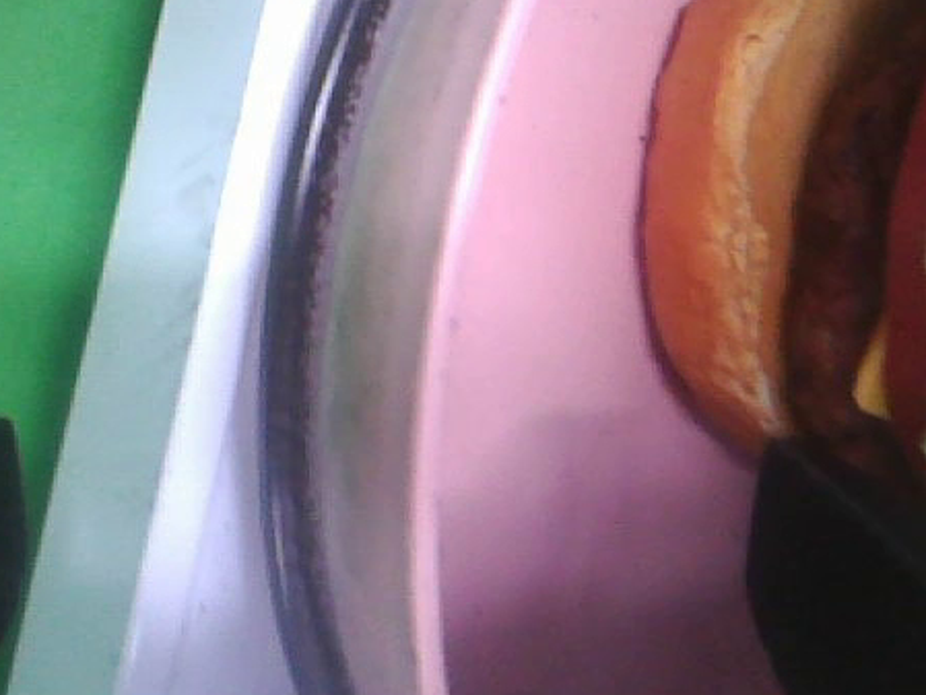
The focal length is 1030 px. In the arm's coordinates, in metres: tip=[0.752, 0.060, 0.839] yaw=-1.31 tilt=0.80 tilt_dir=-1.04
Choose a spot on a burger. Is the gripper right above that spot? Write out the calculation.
Burger: at (850, 174)
Going straight down, the gripper lands at: (281, 451)
Error right in the image ≈ 0.069 m
Error up in the image ≈ 0.035 m
Image right, in the arm's axes = (cos(yaw), sin(yaw)) = (cos(-1.31), sin(-1.31)) = (0.258, -0.966)
Image up, in the arm's axes = (-sin(yaw), cos(yaw)) = (0.966, 0.258)
Move = error right × image right + error up × image up = 0.069 × (0.258, -0.966) + 0.035 × (0.966, 0.258) = (0.052, -0.058) m
Target = tip + move = (0.752, 0.060) + (0.052, -0.058) = (0.804, 0.002) m
Distance to move = √(0.052² + (-0.058)²) = 0.078 m
Lined up (within 0.02 m)? 0.078 ≥ 0.02, so no
